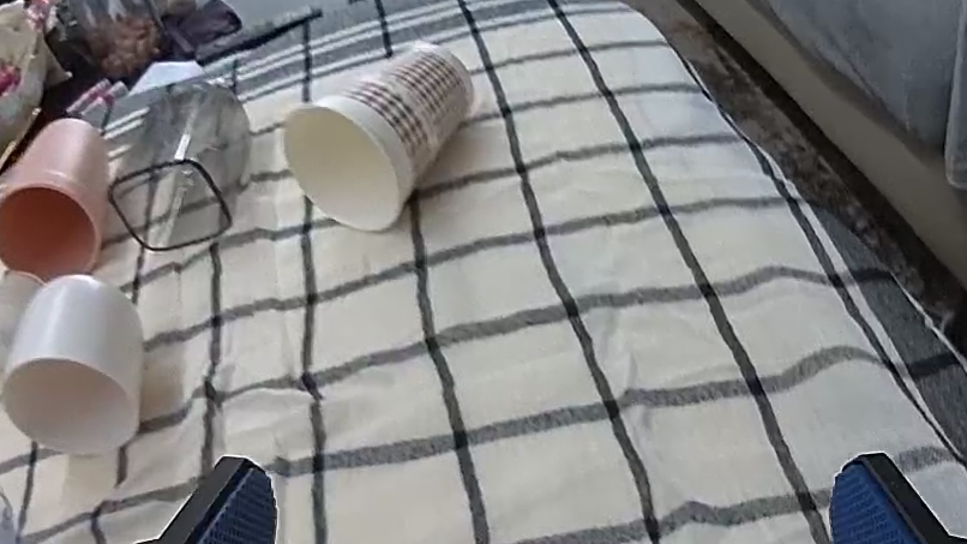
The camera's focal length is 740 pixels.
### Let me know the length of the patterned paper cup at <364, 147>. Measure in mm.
Roughly 102 millimetres at its longest.

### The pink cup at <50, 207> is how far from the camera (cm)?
Depth: 37.6 centimetres.

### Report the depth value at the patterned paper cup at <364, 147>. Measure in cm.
The camera is 33.3 centimetres from the patterned paper cup at <364, 147>.

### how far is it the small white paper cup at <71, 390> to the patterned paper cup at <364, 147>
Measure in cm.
I'd say 17.5 centimetres.

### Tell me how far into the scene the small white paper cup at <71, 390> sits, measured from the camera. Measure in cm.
The camera is 26.7 centimetres from the small white paper cup at <71, 390>.

